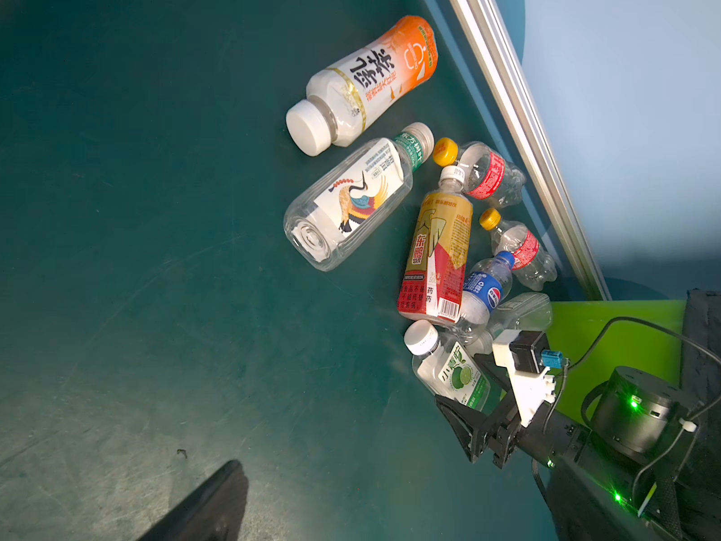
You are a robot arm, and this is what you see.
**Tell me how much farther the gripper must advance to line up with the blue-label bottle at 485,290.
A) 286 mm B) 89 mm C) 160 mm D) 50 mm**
A

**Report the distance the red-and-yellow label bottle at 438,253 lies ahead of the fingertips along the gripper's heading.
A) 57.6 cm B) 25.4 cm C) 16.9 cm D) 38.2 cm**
B

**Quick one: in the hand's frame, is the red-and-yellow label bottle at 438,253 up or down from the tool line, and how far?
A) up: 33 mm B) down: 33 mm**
B

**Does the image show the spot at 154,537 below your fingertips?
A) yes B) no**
A

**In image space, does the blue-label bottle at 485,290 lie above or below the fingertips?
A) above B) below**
A

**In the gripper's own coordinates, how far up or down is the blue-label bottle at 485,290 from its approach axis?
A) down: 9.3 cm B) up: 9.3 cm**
A

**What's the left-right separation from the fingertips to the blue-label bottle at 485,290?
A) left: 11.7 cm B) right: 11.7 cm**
B

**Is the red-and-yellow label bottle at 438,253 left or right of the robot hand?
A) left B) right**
B

